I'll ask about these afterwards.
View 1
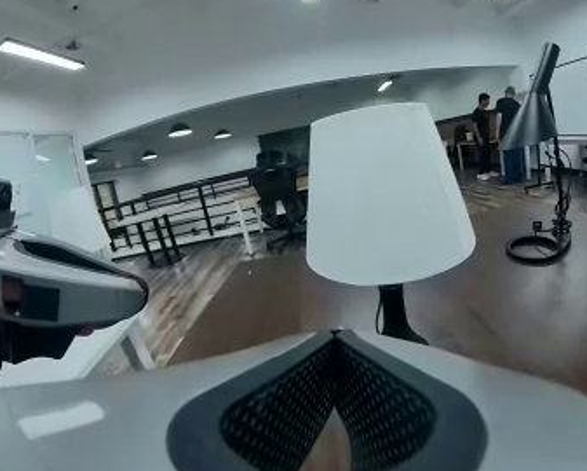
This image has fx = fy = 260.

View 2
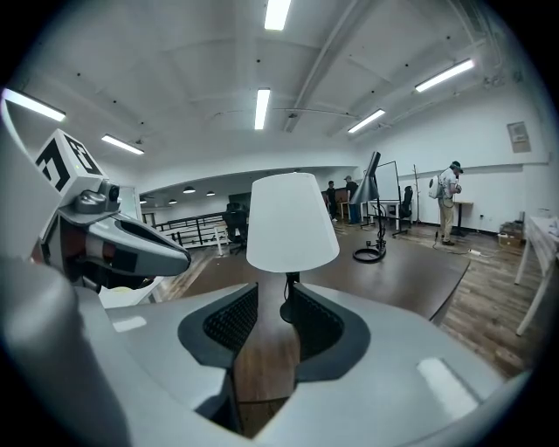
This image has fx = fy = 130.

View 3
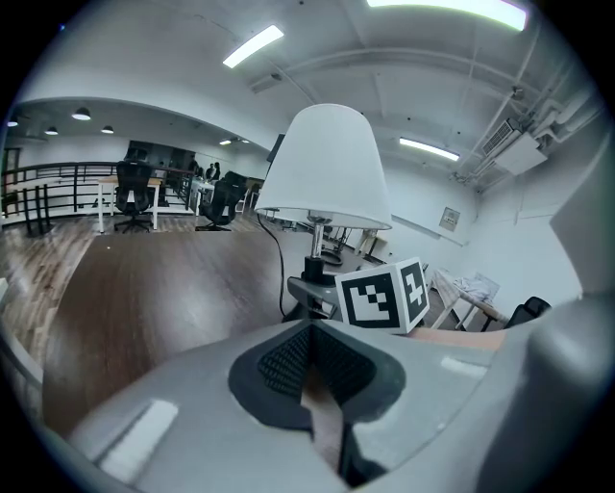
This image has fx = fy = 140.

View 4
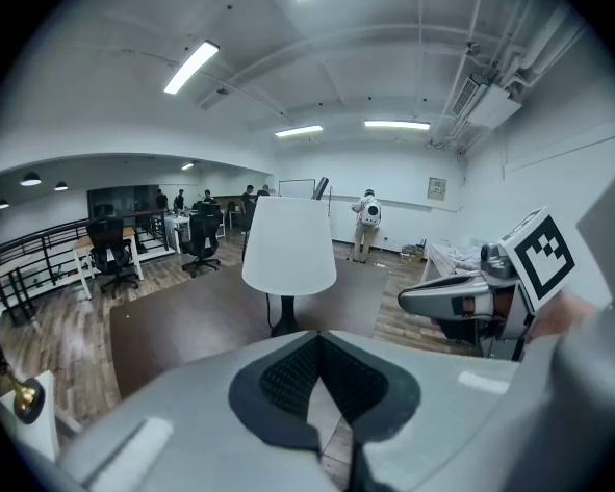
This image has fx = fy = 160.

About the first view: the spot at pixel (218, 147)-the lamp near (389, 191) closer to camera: The lamp near (389, 191)
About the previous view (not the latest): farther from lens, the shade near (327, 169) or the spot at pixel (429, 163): The spot at pixel (429, 163)
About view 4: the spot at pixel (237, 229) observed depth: 5.54 m
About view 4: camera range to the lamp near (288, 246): 0.26 m
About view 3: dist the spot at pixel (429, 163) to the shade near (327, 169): 4.43 m
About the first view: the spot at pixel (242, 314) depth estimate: 0.62 m
